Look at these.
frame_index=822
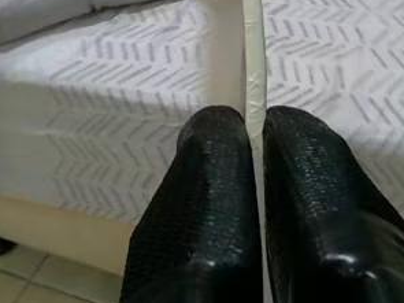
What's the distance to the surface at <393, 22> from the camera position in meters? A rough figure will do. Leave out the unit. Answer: 0.59
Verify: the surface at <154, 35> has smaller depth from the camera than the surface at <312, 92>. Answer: no
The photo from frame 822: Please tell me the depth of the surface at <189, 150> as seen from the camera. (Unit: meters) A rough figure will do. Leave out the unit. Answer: 0.08
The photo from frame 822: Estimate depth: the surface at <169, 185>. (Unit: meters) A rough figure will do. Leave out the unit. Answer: 0.08
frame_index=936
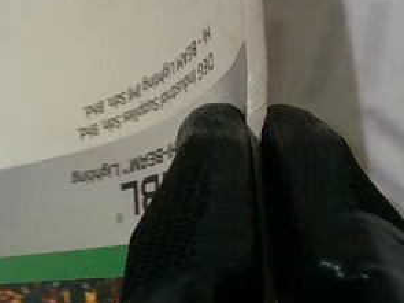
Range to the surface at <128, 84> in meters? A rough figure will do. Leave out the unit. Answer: 0.15
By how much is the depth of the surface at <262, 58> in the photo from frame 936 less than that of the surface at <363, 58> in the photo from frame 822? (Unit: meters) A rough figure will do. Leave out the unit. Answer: 0.43
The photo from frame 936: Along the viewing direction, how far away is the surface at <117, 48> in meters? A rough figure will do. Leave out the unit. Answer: 0.15
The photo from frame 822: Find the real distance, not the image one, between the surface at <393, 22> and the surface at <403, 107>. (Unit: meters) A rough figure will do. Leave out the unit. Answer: 0.14
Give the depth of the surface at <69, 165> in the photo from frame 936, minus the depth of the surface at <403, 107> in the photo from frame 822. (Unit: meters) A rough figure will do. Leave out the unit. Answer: -0.34
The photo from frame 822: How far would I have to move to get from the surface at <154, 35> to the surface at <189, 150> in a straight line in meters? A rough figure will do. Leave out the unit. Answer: 0.57
